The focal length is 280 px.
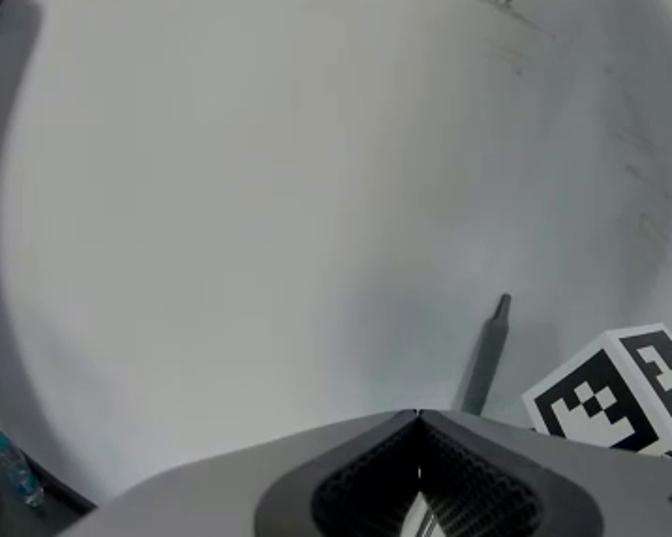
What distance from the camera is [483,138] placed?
202 mm

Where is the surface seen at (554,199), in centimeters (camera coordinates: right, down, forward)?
(19.3, -6.5, 20.2)

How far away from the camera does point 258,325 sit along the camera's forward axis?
0.882ft

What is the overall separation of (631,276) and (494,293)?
0.175m

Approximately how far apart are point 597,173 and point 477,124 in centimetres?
13.3

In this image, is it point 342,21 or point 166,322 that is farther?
point 166,322

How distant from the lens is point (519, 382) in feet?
0.806

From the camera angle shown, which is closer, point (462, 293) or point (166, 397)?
point (462, 293)

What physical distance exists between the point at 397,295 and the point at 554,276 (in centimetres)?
15.6

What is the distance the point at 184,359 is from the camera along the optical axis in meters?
0.289

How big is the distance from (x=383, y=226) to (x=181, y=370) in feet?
0.848

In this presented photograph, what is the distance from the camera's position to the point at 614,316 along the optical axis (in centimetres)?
21.3

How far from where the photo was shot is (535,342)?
233 mm

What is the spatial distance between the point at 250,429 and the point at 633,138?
20.48 inches

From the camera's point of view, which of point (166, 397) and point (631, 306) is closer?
point (631, 306)

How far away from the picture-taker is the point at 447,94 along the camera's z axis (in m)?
0.199

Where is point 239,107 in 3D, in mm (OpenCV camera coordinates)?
(-86, -133, 227)

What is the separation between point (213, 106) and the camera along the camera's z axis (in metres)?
0.230

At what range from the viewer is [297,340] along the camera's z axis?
267 millimetres

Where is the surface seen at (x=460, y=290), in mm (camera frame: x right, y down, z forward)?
(109, 19, 233)

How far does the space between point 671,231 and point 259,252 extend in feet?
1.466
